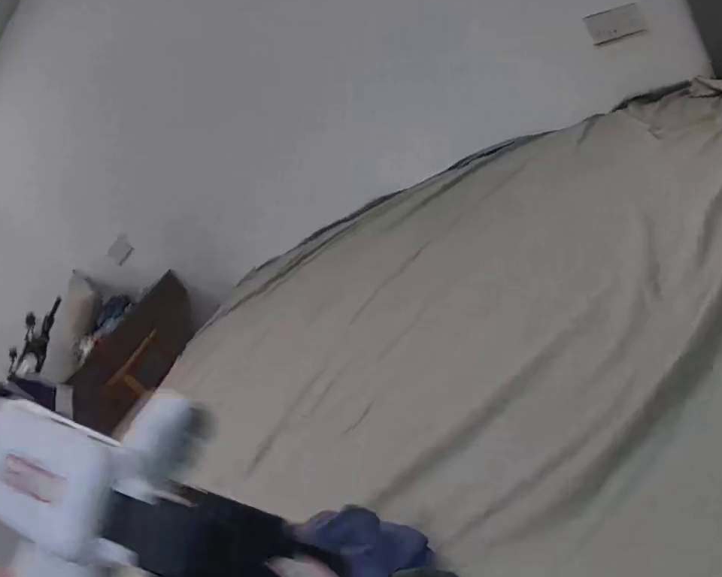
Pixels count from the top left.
In terms of distance from the camera, does the point at (480, 439) exceed the point at (410, 169)? Format: JSON
=> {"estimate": false}
How far is the point at (480, 439) from the point at (148, 554)? Measure in metres. Format: JSON
=> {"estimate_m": 0.314}
Is the point at (302, 427) further back in the scene than the point at (148, 554)? Format: JSON
=> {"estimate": true}
